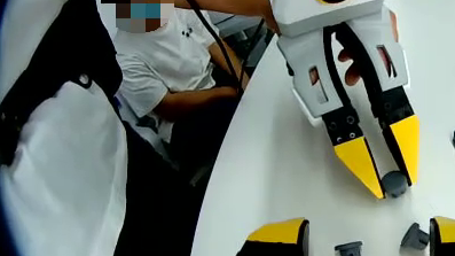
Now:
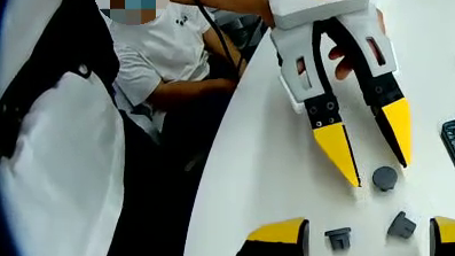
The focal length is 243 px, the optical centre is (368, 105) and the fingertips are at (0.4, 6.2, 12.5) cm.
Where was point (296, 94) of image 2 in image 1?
[311, 107]
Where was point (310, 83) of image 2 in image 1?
[325, 95]
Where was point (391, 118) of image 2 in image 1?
[397, 134]
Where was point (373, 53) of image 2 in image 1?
[383, 63]
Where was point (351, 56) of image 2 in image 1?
[360, 63]
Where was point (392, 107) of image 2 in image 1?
[400, 124]
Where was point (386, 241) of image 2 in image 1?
[399, 254]
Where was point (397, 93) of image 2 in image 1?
[406, 109]
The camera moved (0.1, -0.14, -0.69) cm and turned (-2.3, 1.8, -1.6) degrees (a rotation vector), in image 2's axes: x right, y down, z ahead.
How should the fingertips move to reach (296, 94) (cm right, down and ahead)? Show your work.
Same point in image 1: (311, 107)
Lens distortion: small
Without the rotation = (311, 107) rotated by (2.3, -1.8, 1.6) degrees = (303, 96)
Disparity in x = 303 − 296 = 7 px, too small to triangulate
Depth ≈ 16.5 cm
Right of the camera ≈ -5.1 cm
Down from the camera ≈ -0.8 cm
From the fingertips = (right, down, depth) − fingertips = (-5.1, -0.8, 16.5) − (0.4, 6.2, 12.5) = (-5.5, -7.0, 4.0) cm
Is that point where the fingertips would close? no
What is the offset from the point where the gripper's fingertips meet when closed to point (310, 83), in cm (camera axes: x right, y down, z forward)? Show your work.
Same point in image 1: (325, 95)
Lens distortion: small
Without the rotation = (325, 95) rotated by (2.3, -1.8, 1.6) degrees = (317, 84)
Disparity in x = 317 − 310 = 7 px, too small to triangulate
Depth ≈ 16.9 cm
Right of the camera ≈ -4.2 cm
Down from the camera ≈ -1.6 cm
From the fingertips = (right, down, depth) − fingertips = (-4.2, -1.6, 16.9) − (0.4, 6.2, 12.5) = (-4.6, -7.8, 4.4) cm
Is that point where the fingertips would close? no
